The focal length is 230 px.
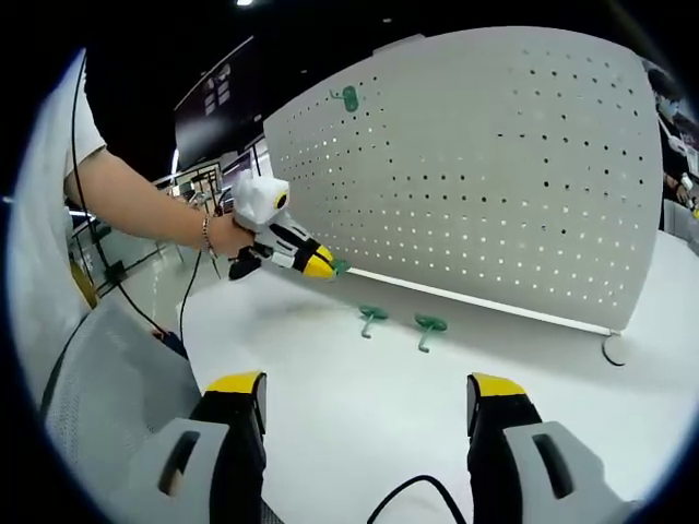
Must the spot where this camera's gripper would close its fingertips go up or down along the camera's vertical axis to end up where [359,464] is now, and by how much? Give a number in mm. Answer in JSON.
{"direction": "down", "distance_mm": 111}

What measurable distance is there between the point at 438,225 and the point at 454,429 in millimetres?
248

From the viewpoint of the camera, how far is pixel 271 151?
0.473 metres

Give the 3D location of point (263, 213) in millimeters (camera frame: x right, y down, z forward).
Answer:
(-133, -74, 283)

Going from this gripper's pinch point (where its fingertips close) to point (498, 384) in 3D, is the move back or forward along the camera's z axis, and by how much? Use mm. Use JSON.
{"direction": "back", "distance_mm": 52}

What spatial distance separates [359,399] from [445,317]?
0.531 ft

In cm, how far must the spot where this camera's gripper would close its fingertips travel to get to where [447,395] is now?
12.1

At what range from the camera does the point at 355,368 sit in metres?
0.250

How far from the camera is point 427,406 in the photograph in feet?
0.618

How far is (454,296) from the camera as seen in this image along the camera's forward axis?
330 mm

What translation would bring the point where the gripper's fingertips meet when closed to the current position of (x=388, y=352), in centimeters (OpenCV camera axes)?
(1.9, 4.5, 13.9)

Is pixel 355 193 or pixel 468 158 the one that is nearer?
pixel 468 158

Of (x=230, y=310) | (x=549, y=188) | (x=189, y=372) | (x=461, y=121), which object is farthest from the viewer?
(x=230, y=310)

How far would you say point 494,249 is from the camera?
259 mm

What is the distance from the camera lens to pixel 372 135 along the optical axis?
295 millimetres

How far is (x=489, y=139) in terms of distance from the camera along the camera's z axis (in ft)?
0.655

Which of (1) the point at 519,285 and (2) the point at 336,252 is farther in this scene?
(2) the point at 336,252

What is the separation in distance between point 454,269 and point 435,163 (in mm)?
149

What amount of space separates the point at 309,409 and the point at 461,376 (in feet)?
0.537

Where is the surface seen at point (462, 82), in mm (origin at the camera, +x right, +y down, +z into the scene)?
(113, -213, 181)

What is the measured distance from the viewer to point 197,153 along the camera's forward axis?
68.8cm

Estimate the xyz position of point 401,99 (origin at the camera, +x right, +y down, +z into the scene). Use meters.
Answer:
(0.050, -0.221, 0.240)

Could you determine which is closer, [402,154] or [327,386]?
[327,386]

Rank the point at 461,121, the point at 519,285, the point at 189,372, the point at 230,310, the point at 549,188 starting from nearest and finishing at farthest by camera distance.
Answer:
the point at 549,188 → the point at 461,121 → the point at 519,285 → the point at 189,372 → the point at 230,310

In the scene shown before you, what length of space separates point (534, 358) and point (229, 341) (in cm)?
43.7

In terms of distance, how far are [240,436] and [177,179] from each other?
20.152ft

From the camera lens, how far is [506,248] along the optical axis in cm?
24.7
